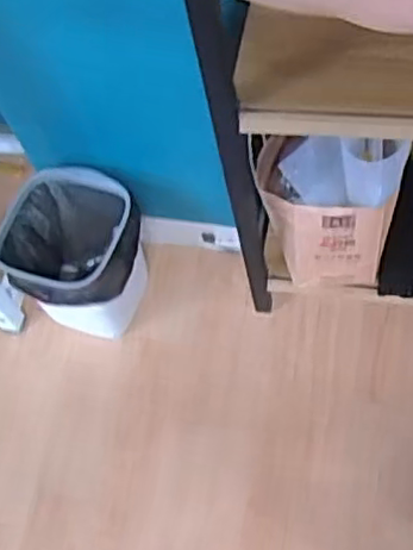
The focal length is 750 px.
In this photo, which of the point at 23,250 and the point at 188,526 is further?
the point at 23,250

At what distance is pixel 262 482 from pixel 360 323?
336mm

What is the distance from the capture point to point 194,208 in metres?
1.47

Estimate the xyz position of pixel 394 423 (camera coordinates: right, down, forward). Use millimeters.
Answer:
(336, 265, 1330)

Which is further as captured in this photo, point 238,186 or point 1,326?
point 1,326

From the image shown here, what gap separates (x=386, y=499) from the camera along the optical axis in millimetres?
1273

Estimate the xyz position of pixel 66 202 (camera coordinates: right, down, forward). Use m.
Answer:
(-0.263, -0.134, 1.405)

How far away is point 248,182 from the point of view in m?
1.26

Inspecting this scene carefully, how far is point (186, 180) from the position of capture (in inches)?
54.88

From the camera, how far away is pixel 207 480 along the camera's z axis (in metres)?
1.27

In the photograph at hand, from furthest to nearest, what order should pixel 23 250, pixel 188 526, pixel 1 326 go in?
pixel 1 326 → pixel 23 250 → pixel 188 526

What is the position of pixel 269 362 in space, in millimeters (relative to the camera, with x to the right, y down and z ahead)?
(129, 180, 1530)

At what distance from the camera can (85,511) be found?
1.34 m

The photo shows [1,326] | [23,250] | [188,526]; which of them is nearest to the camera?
[188,526]

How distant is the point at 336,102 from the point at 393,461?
2.182ft

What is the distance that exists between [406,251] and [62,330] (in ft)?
2.27

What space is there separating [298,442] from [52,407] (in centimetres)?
50.3

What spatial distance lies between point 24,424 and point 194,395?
349mm

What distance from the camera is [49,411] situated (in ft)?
4.85

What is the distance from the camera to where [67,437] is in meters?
1.40

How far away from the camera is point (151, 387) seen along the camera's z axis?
4.995ft

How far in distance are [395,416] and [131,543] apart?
1.711ft
